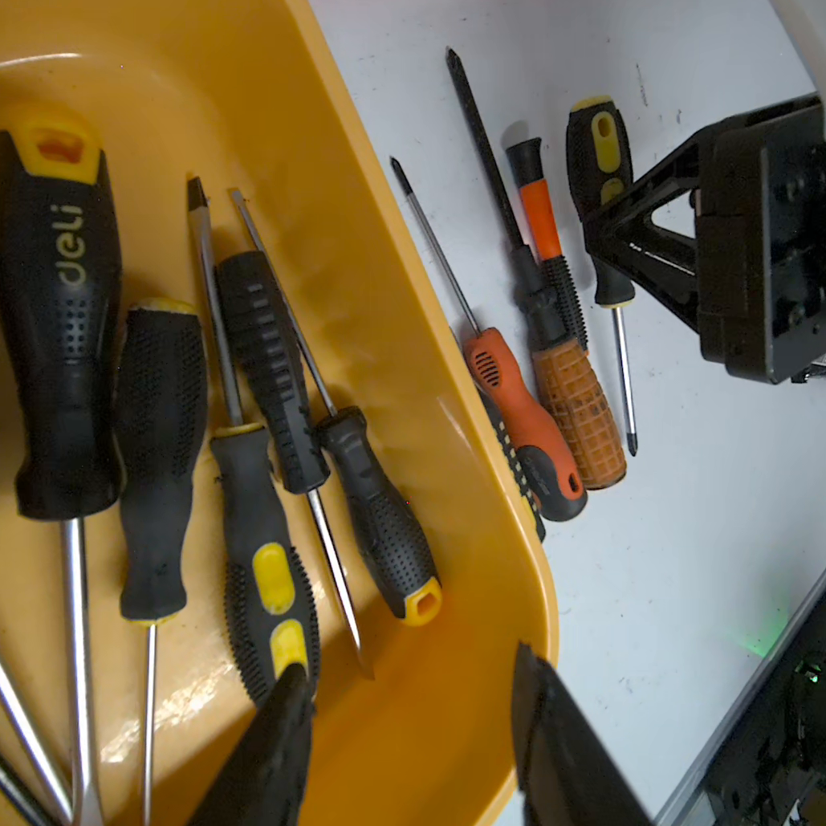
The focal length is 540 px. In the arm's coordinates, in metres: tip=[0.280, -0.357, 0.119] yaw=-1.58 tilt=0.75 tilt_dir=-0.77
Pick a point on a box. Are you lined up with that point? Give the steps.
Box: pixel (146, 30)
Where the gripper would land if lowered straight down: (273, 570)
Offset right in the picture ≈ -0.035 m
Offset up in the picture ≈ 0.143 m
Picture right, in the arm's axes = (cos(yaw), sin(yaw)) = (cos(-1.58), sin(-1.58)) = (-0.009, -1.000)
Picture up, in the arm's axes = (-sin(yaw), cos(yaw)) = (1.000, -0.009)
Move = offset right × picture right + offset up × picture up = -0.035 × (-0.009, -1.000) + 0.143 × (1.000, -0.009) = (0.143, 0.034) m
Target = tip + move = (0.280, -0.357) + (0.143, 0.034) = (0.423, -0.323) m
Distance to move = √(0.143² + 0.034²) = 0.147 m
Lined up (within 0.02 m)? 0.147 ≥ 0.02, so no
